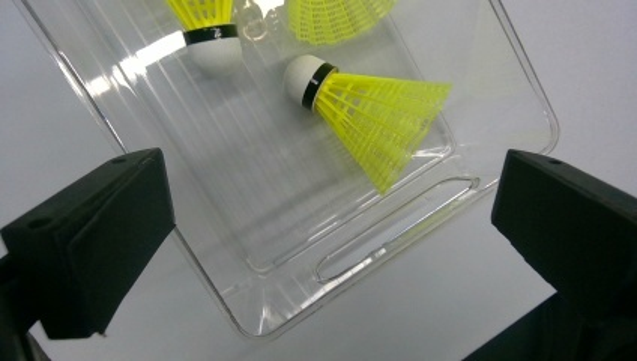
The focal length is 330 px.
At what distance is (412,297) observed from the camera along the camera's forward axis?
225mm

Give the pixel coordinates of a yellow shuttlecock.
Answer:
(368, 113)

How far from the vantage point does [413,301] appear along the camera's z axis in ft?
0.739

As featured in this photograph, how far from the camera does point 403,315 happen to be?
0.221m

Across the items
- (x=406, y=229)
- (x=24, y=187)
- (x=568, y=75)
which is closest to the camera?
(x=24, y=187)

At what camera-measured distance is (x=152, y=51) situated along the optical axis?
20.0 centimetres

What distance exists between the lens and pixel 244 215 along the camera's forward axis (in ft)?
0.675

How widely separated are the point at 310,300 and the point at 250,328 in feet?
0.133

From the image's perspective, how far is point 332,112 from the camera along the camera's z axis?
0.657ft

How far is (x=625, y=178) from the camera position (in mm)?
351

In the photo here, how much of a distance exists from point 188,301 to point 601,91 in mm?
469

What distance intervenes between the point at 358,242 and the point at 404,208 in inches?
1.81

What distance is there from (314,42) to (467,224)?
0.594ft

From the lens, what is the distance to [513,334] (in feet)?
0.841

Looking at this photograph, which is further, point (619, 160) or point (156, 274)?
point (619, 160)

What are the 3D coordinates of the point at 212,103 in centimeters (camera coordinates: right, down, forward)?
(-6.8, -5.0, 20.7)

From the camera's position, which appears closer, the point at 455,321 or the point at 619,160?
the point at 455,321

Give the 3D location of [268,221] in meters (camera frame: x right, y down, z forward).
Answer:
(-0.032, 0.026, 0.207)
